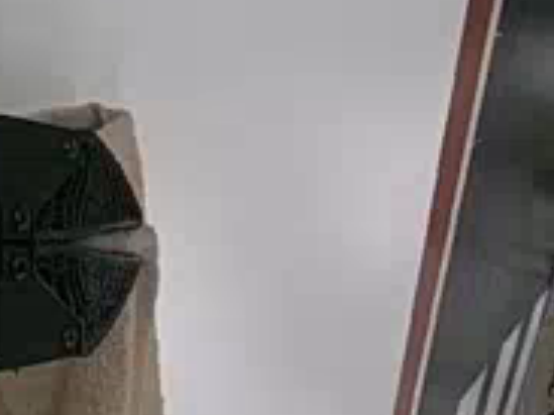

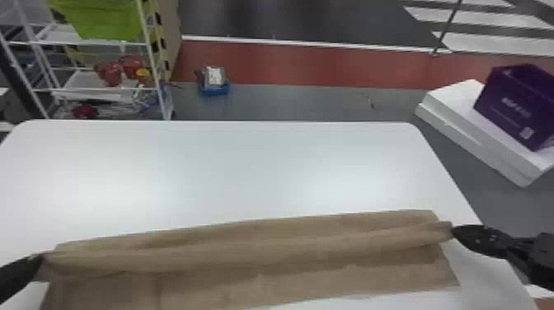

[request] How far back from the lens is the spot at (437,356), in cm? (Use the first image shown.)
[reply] The depth is 383.9 centimeters.
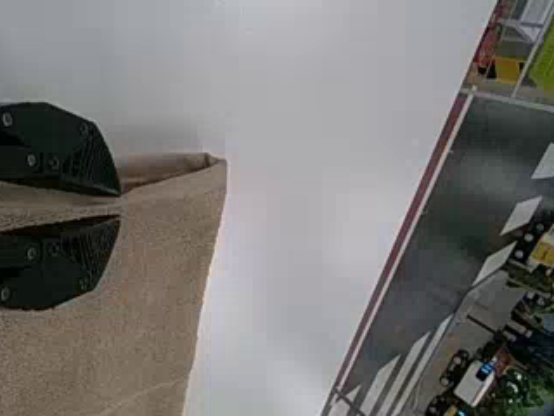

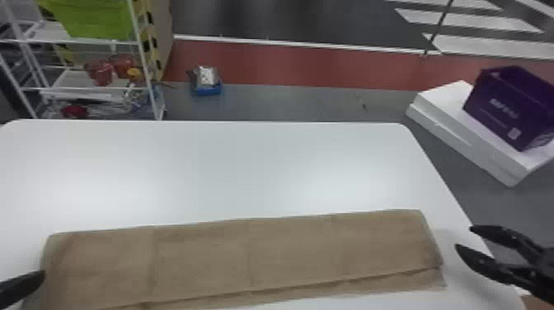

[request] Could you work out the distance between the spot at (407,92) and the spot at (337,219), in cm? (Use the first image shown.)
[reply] The distance is about 12.8 centimeters.
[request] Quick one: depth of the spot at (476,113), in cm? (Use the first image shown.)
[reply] 313.3 centimeters from the camera.
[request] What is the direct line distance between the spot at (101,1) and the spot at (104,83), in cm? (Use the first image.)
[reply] It comes to 3.7 centimeters.
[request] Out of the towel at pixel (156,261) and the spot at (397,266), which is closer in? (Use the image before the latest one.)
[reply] Looks like the towel at pixel (156,261).
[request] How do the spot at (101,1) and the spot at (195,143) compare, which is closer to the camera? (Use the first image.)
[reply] The spot at (101,1) is nearer the lens.
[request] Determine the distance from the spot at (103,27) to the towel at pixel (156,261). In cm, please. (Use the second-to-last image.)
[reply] Straight line: 16.7 centimeters.
